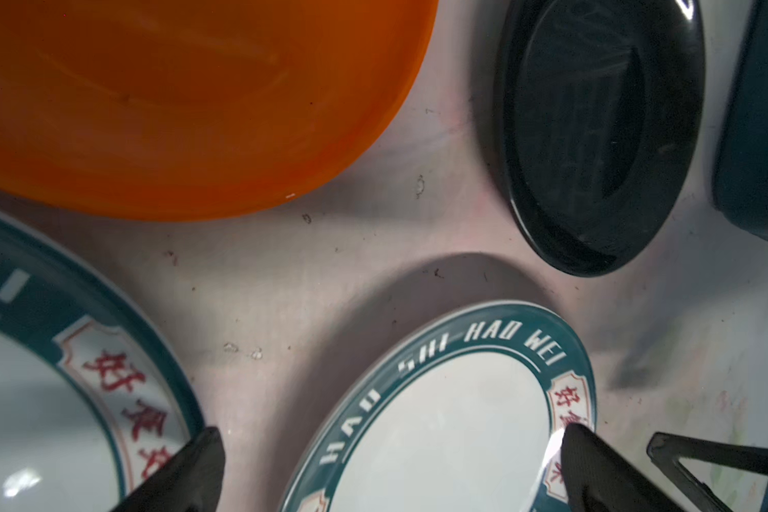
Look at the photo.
### so is the blue-patterned plate at (440, 440) left of the tool tip or what
nope

### To get the tool pointing straight at the orange plate at (163, 62), which way do I go and by how much? Roughly is fine. Say it as you would aloud.
left: six centimetres, up: nine centimetres

### Tell me the sideways offset of the black plate at (600, 75) relative to the end effector. Roughly is fine. Say it as you would aloud.
right: ten centimetres

### In the wrist camera image, does the gripper need to move up or down to point straight at the black plate at (600, 75)?
up

